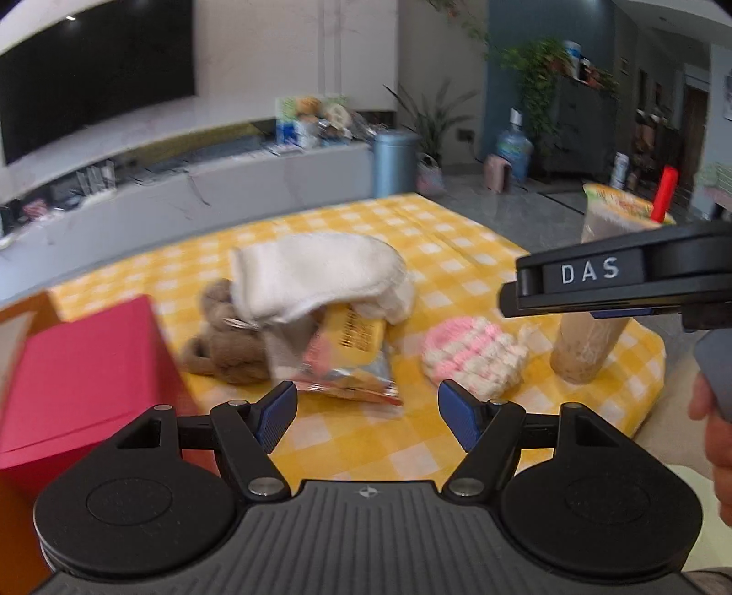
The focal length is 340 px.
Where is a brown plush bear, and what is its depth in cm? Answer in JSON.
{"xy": [227, 352], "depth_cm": 25.4}
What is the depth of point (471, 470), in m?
0.065
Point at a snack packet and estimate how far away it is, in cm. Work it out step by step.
Location: (344, 360)
Edge pixels: (345, 398), (360, 315)
Size in pixels = √((360 - 345)² + (398 - 315)²) = 84 px
Real size ≈ 6.8 cm
Depth = focal length × real size / size in pixels = 340 × 6.8 / 84 = 27.5 cm
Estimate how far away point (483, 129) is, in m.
2.209
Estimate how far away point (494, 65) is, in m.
1.901
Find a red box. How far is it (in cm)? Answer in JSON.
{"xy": [85, 376], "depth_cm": 13.0}
